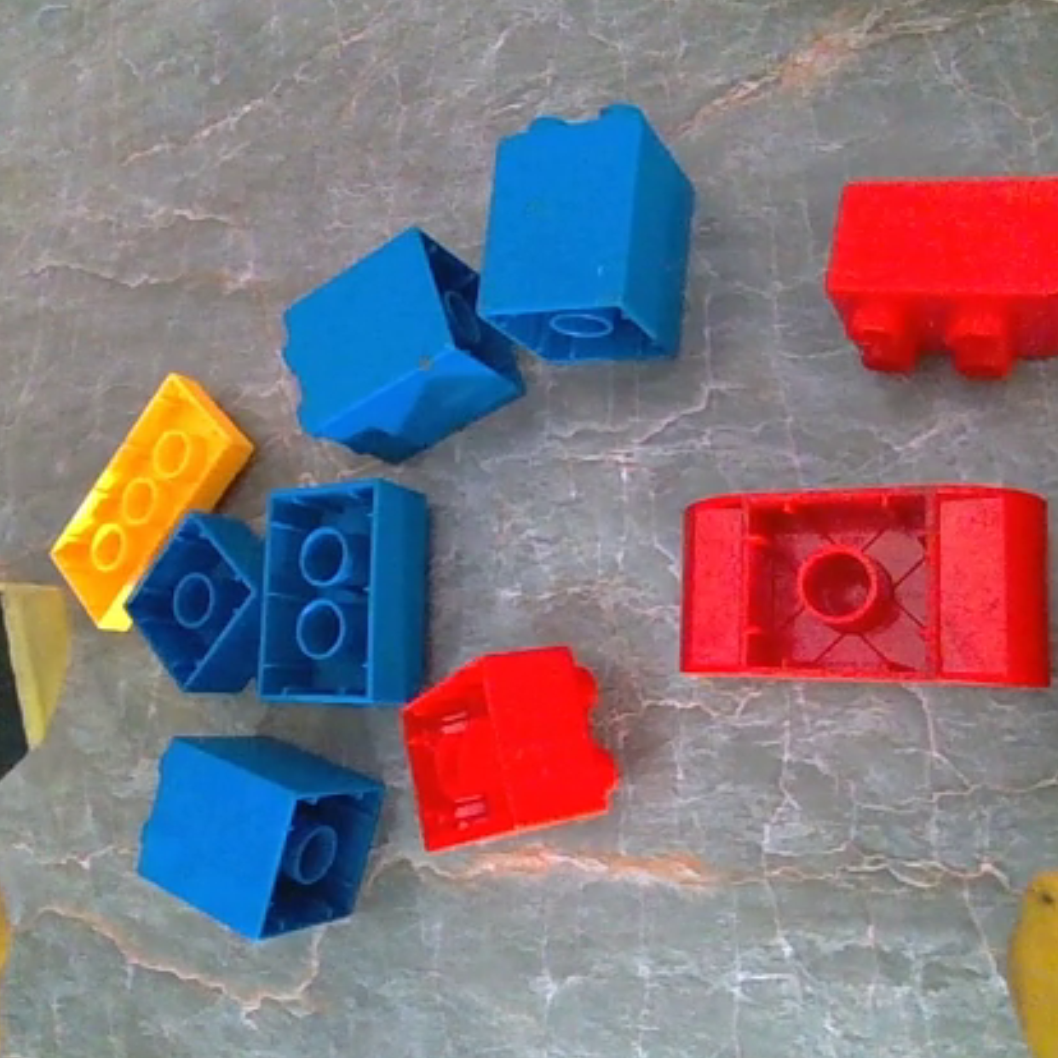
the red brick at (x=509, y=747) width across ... 0.03 metres.
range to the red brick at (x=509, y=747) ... 0.18 metres.
